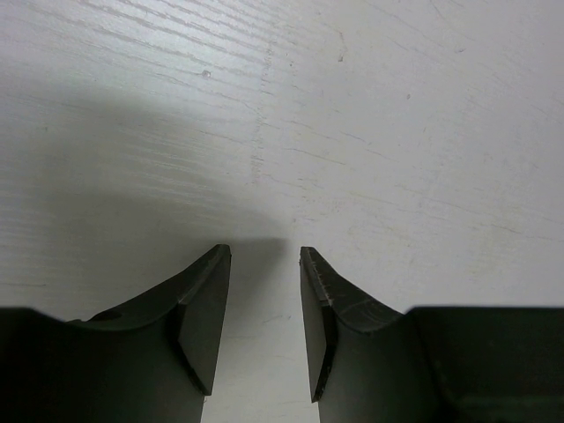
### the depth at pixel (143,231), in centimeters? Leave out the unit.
13.6

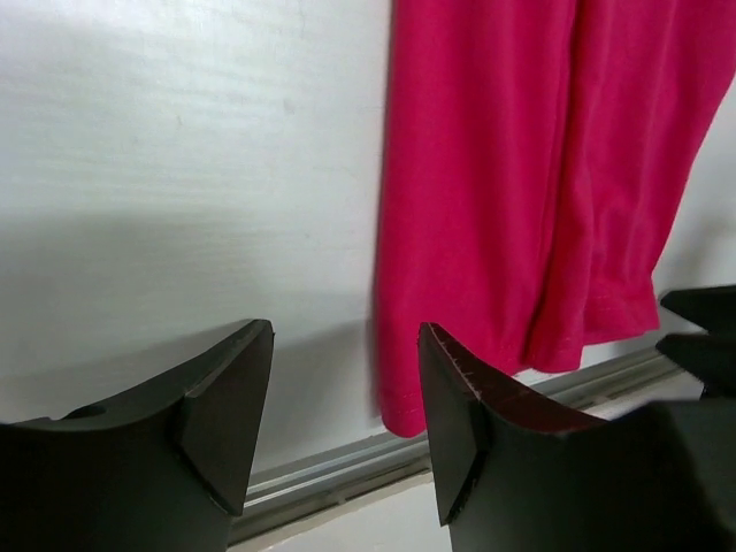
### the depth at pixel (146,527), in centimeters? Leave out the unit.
6.9

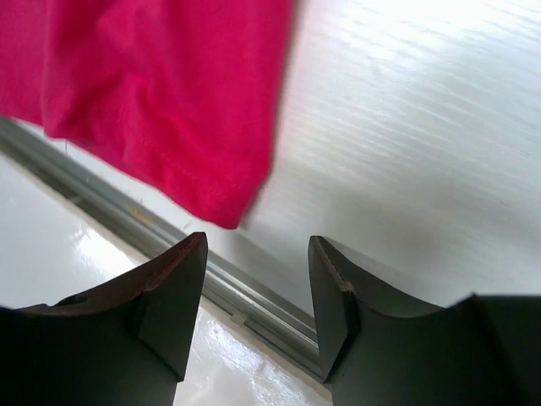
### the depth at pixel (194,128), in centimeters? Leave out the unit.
15.7

